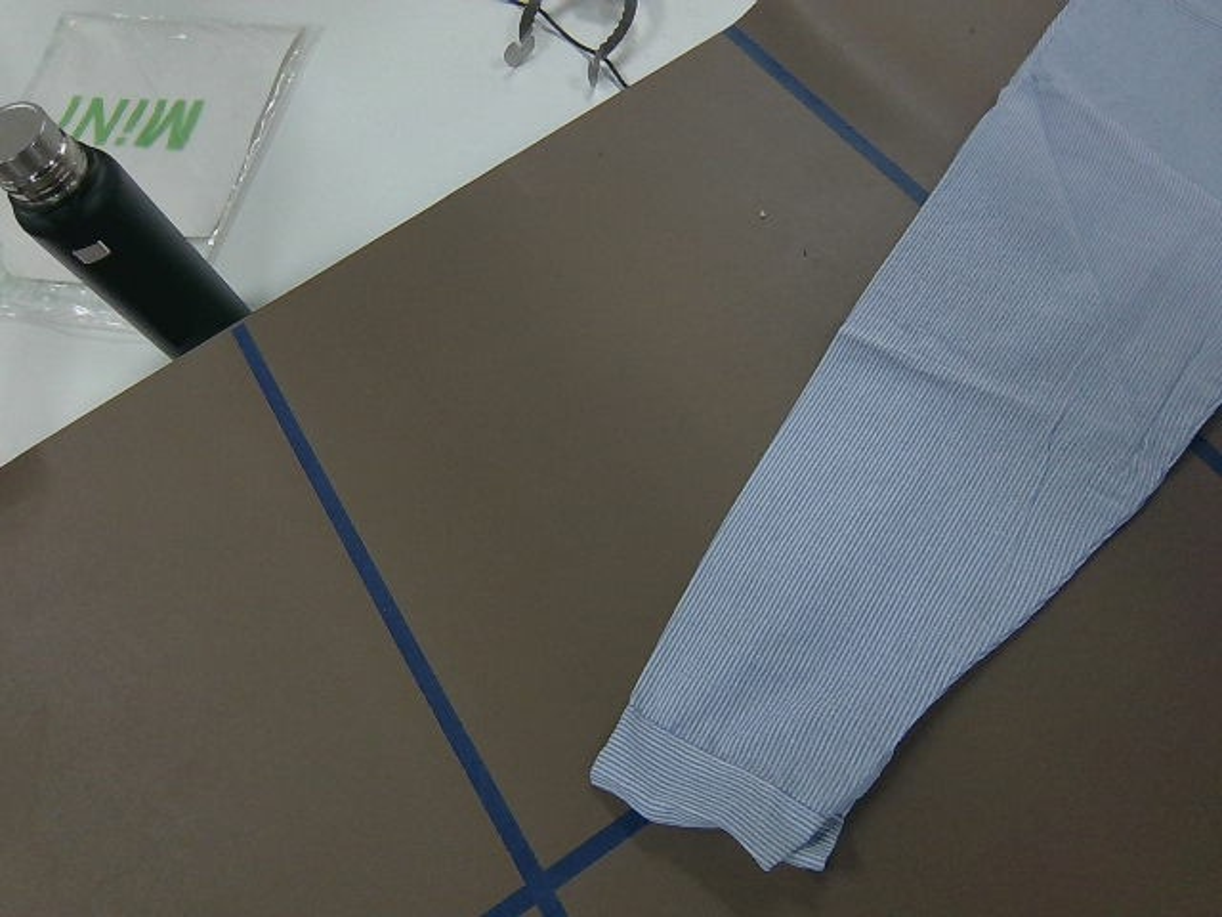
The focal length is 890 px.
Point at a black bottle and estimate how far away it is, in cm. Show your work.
Location: (73, 199)
Edge pixels: (70, 270), (141, 191)
Size in pixels = √((141 − 70)² + (270 − 191)²) = 106 px
Physical size ≈ 6.8 cm
Depth = focal length × physical size ÷ size in pixels = 890 × 6.8 ÷ 106 = 57.1 cm
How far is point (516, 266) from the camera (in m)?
0.572
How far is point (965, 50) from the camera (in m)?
0.593
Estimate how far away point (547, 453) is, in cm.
51.3
